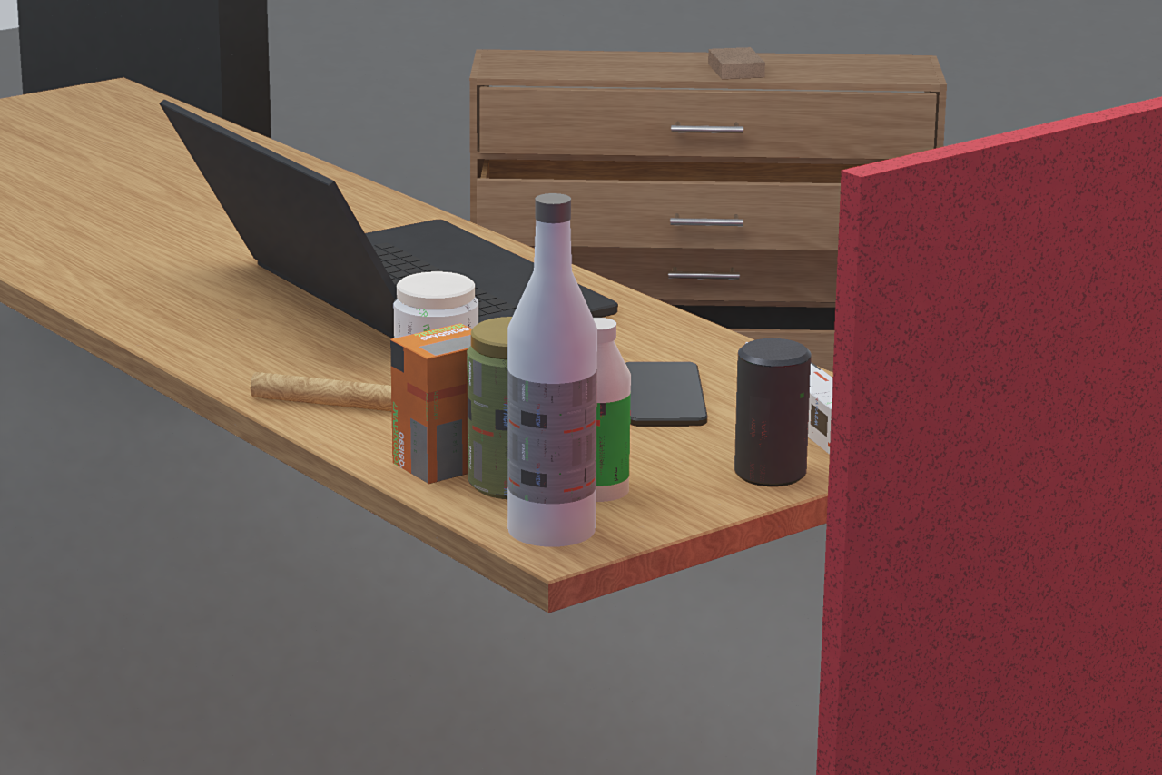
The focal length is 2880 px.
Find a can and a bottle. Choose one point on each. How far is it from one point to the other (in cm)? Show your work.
Can: pixel (772, 412), depth: about 257.5 cm
Bottle: pixel (552, 394), depth: about 242.6 cm
Gap across the image: about 19.6 cm
Depth gap = 257.5 - 242.6 = 14.9 cm
Straight-line distance = sqrt(gap across the image^2 + depth gap^2) = sqrt(19.6^2 + 14.9^2) = 24.6 cm
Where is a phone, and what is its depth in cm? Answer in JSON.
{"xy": [666, 394], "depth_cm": 279.8}
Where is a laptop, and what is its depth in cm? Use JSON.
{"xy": [330, 240], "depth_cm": 290.3}
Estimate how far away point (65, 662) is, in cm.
387.5
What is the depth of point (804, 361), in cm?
257.1
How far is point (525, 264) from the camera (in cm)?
315.5
